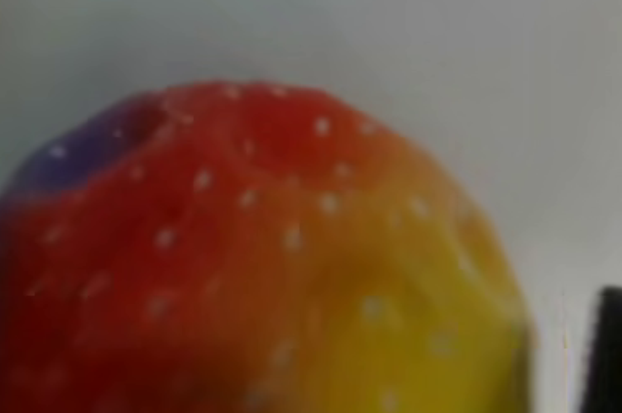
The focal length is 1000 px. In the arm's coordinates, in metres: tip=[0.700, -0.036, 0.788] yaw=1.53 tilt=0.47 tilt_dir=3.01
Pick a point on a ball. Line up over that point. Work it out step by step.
Ball: pixel (244, 294)
Where the gripper would land: (217, 362)
Gap right in the image ≈ 0.000 m
Gap up in the image ≈ 0.011 m
Image right, in the arm's axes = (cos(yaw), sin(yaw)) = (cos(1.53), sin(1.53)) = (0.041, 0.999)
Image up, in the arm's axes = (-sin(yaw), cos(yaw)) = (-0.999, 0.041)
Move = gap right · image right + gap up · image up = 0.000 · (0.041, 0.999) + 0.011 · (-0.999, 0.041) = (-0.011, 0.000) m
New position = tip + move = (0.700, -0.036) + (-0.011, 0.000) = (0.689, -0.036) m
Distance to move = √((-0.011)² + 0.000²) = 0.011 m
Lined up before moving (within 0.02 m)? 0.011 < 0.02, so yes
